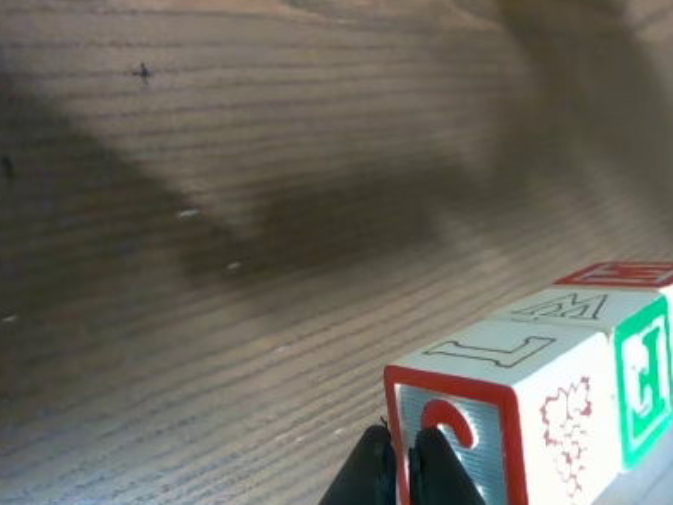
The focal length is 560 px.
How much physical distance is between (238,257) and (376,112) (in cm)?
7.2

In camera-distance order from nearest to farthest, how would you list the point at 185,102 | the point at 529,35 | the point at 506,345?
1. the point at 506,345
2. the point at 185,102
3. the point at 529,35

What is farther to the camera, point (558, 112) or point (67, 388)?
point (558, 112)

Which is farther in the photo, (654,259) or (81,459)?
(654,259)

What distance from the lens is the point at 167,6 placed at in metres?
0.15

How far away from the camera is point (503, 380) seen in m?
0.08

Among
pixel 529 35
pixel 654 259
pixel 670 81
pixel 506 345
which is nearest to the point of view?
pixel 506 345

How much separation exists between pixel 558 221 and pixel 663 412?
153 mm

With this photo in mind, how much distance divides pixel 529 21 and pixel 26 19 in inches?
8.18

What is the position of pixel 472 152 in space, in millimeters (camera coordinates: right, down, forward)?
(54, -40, 218)

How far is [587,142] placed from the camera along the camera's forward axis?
27.6cm

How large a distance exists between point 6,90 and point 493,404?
4.62 inches

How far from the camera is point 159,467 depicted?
136 millimetres

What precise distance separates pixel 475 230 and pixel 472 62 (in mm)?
69

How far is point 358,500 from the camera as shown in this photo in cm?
6.7

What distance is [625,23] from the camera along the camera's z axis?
320 mm

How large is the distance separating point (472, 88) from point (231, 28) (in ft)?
0.34

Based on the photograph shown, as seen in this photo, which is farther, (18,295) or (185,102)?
(185,102)

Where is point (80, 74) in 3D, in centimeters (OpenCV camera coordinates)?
(-5.8, -4.0, 13.5)

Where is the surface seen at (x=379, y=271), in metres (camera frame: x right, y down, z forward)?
(0.015, 0.006, 0.183)

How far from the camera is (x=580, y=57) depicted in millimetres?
280

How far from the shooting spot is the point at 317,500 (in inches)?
6.32

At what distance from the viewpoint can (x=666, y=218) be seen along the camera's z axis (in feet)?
1.08
